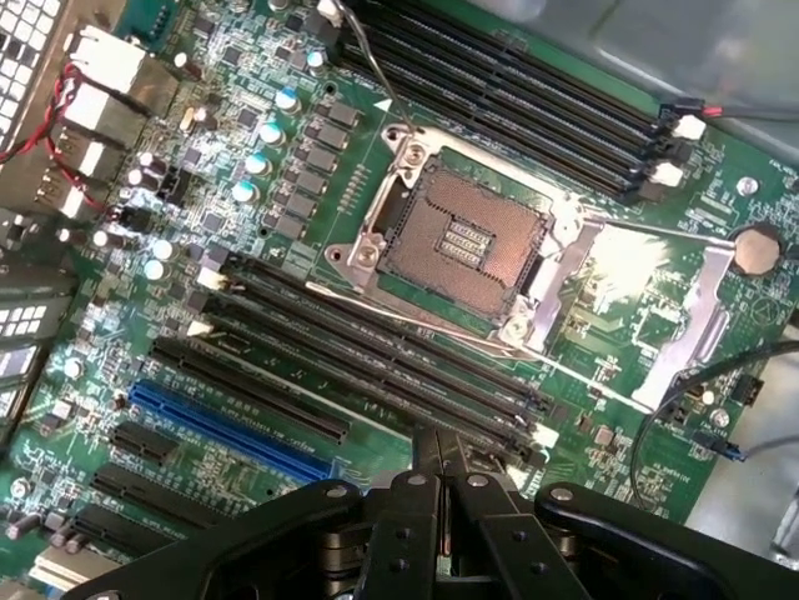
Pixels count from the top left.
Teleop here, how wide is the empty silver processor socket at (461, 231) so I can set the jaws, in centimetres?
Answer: 5.8 centimetres
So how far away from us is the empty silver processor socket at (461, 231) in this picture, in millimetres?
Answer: 210 millimetres
